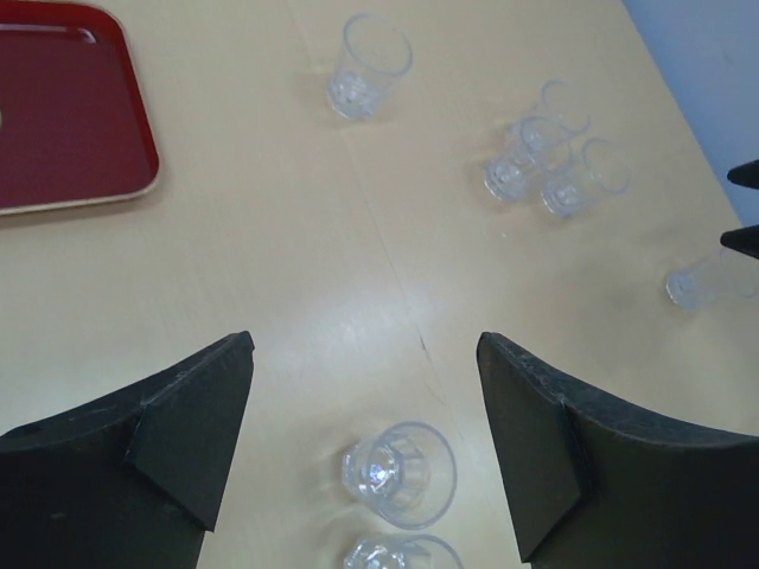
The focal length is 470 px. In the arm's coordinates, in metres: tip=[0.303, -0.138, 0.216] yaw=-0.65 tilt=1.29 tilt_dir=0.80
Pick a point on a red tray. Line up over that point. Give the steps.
Red tray: at (77, 145)
Spot straight below the gripper: (258, 414)
Offset right in the image ≈ -0.149 m
Offset up in the image ≈ 0.182 m
Image right, in the arm's axes = (cos(yaw), sin(yaw)) = (cos(-0.65), sin(-0.65)) = (0.796, -0.605)
Image up, in the arm's axes = (-sin(yaw), cos(yaw)) = (0.605, 0.796)
Move = offset right × image right + offset up × image up = -0.149 × (0.796, -0.605) + 0.182 × (0.605, 0.796) = (-0.008, 0.235) m
Goal = tip + move = (0.303, -0.138) + (-0.008, 0.235) = (0.295, 0.097) m
Distance to move = √((-0.008)² + 0.235²) = 0.235 m
Lined up before the move (within 0.02 m)? 0.235 ≥ 0.02, so no
